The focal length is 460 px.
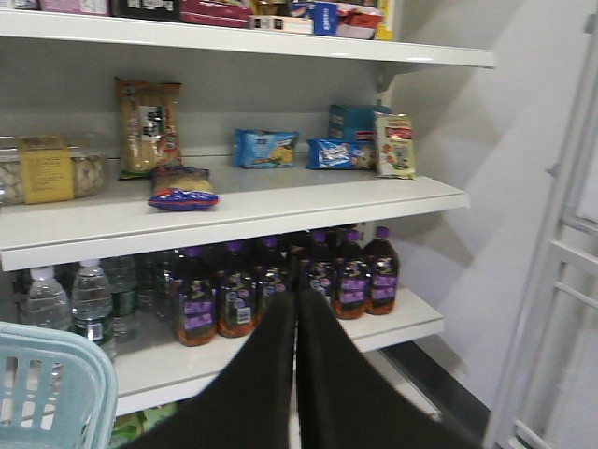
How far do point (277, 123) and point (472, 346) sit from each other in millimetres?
822

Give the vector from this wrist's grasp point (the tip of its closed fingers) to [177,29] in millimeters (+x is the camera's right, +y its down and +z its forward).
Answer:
(-162, -276, 511)

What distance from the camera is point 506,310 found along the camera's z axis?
1188 mm

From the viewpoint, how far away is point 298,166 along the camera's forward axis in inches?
44.34

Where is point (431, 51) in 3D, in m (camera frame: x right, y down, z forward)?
(0.241, -0.285, 0.832)

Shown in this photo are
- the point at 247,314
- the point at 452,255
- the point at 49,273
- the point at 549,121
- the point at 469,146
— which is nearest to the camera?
the point at 49,273

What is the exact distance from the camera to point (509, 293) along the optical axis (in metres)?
1.173

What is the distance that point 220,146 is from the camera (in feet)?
3.618

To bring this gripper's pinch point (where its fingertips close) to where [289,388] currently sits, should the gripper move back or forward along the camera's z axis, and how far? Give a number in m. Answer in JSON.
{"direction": "back", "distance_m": 0.045}

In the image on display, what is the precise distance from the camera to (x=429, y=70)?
130.1 centimetres

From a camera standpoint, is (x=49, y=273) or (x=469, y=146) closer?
(x=49, y=273)

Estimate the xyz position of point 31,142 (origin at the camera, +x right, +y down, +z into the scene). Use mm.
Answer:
(-458, -118, 807)

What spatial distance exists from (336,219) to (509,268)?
0.562 m

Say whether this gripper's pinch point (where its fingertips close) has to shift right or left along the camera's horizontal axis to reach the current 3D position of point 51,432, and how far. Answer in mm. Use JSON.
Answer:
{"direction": "left", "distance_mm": 203}

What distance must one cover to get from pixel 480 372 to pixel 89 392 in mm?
1194

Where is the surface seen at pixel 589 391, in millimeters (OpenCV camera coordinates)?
(643, 397, 1019)

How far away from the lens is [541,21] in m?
1.009

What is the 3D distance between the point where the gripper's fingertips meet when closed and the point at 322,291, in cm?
90.4

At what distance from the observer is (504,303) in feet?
3.910

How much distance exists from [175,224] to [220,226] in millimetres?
73

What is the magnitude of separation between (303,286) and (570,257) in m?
0.516

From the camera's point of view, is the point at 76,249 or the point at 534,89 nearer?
the point at 76,249

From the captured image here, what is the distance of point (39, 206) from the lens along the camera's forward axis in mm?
784

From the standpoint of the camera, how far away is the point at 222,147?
1.106 m

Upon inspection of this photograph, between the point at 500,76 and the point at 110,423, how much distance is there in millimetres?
1112

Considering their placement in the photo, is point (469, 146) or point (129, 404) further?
point (469, 146)

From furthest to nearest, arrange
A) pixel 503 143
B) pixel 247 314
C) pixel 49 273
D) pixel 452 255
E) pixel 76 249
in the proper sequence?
pixel 452 255, pixel 503 143, pixel 247 314, pixel 49 273, pixel 76 249
